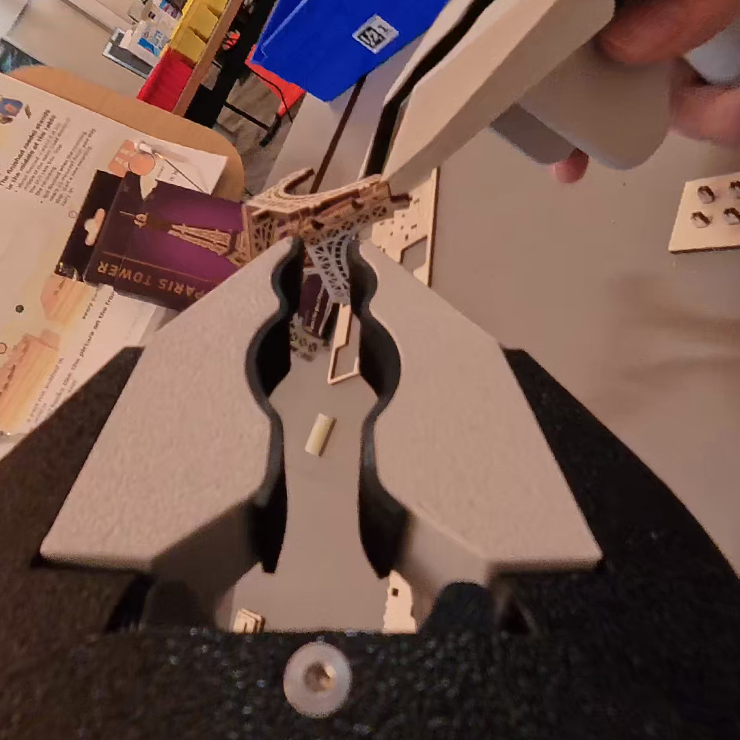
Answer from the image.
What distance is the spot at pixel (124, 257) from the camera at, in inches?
Approx. 15.3 inches
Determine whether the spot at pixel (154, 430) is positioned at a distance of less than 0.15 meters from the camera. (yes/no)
Yes
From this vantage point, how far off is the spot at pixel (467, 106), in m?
Approx. 0.122 meters
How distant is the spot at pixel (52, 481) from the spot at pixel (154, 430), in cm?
Approx. 1.4 centimeters
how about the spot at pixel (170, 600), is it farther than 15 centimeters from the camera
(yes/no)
No
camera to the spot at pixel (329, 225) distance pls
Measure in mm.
Approx. 143 millimeters
